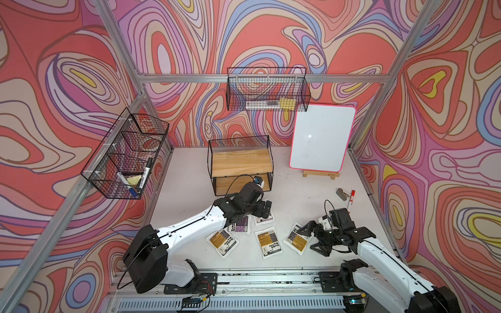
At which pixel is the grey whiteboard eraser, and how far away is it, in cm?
(339, 191), 100.1 cm
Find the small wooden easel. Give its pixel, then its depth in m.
(332, 175), 1.030 m
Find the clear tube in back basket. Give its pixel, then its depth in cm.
(253, 104), 83.1 cm
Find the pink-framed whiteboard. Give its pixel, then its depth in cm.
(322, 134), 95.8 cm
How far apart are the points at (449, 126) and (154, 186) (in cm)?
132.1
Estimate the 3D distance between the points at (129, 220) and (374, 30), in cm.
133.3
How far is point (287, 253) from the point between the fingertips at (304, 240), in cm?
9.4
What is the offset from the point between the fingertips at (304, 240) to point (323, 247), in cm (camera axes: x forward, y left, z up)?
-8.5, -5.1, 0.6
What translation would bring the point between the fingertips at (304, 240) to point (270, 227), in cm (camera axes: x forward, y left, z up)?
7.2, 13.7, 3.0
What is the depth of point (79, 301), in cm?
61.2
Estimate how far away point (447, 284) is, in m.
0.664
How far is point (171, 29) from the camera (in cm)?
78.1
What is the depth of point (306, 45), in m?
0.839
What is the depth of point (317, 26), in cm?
78.7
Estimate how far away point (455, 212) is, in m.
0.630
